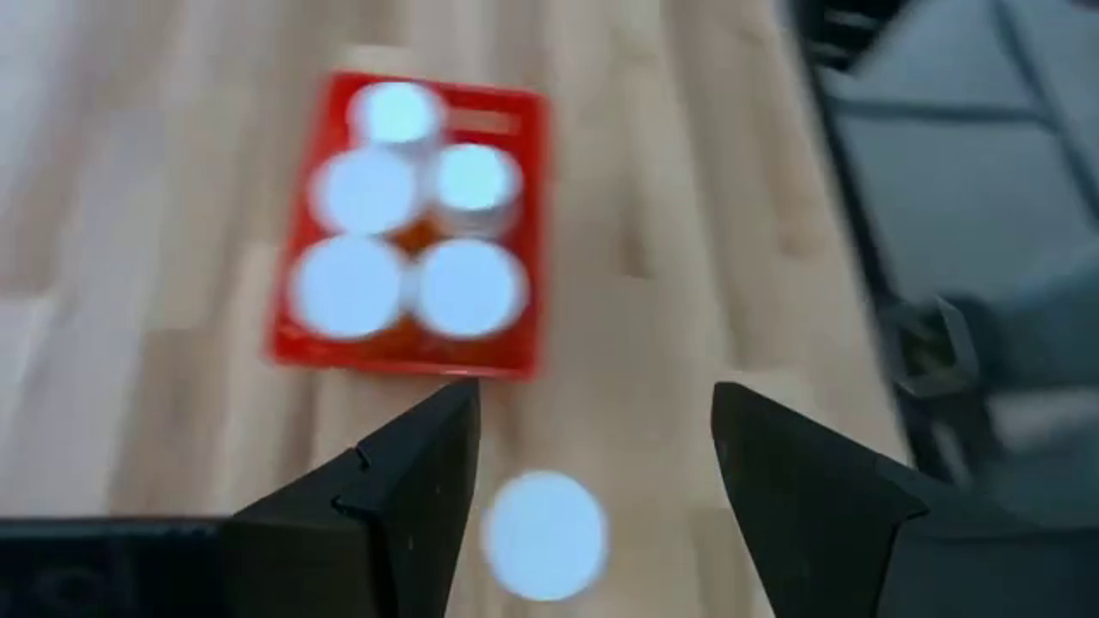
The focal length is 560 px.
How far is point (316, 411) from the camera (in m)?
0.272
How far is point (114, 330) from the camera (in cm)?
27.2
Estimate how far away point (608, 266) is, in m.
0.323
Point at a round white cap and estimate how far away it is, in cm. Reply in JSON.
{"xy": [364, 182], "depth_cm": 24.5}
